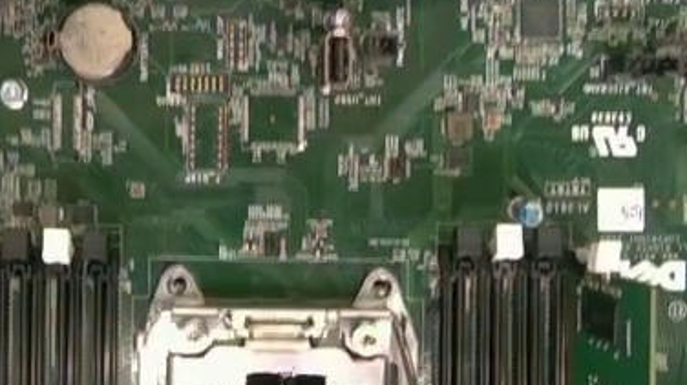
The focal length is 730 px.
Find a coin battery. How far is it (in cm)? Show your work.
Pixel: (97, 41)
Endpoints: (69, 14), (123, 68)
Size in pixels = √((123 - 69)² + (68 - 14)²) = 76 px
Real size ≈ 2.1 cm
Depth = focal length · real size / size in pixels = 730 · 2.1 / 76 = 20.2 cm
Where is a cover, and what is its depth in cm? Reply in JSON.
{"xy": [278, 323], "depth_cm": 19.4}
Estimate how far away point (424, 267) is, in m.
0.20
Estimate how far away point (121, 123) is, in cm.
20.1
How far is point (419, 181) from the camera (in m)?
0.20
